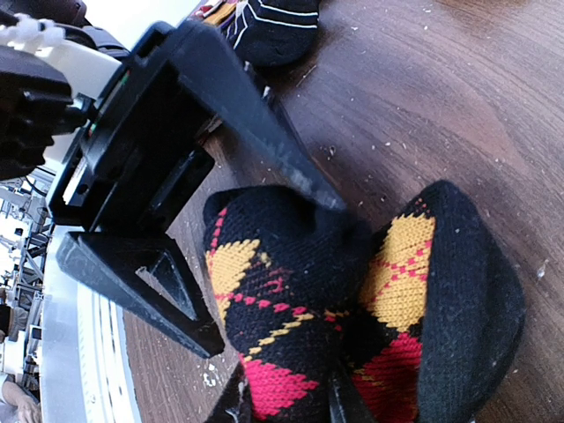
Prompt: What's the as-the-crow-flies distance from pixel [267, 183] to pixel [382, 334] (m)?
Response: 0.102 meters

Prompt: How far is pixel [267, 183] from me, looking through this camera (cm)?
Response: 15.8 centimeters

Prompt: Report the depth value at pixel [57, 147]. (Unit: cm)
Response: 9.5 centimeters

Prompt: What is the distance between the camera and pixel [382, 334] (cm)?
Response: 7.8 centimeters

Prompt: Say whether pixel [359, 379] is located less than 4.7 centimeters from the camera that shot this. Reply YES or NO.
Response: NO

